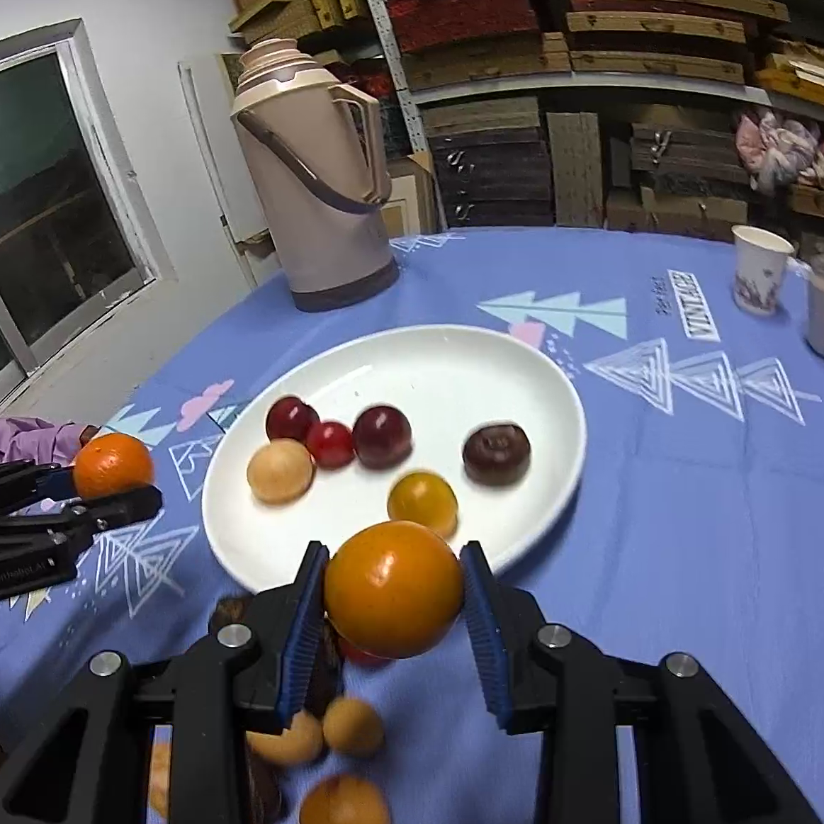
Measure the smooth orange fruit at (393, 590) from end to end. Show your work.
Real size ~ 3.6 cm
Edges: (345, 542), (442, 638)
Size in pixels = sqrt((442 - 345)**2 + (638 - 542)**2) = 136 px
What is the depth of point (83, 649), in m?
0.23
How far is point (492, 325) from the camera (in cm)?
41.4
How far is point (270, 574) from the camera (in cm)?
23.7
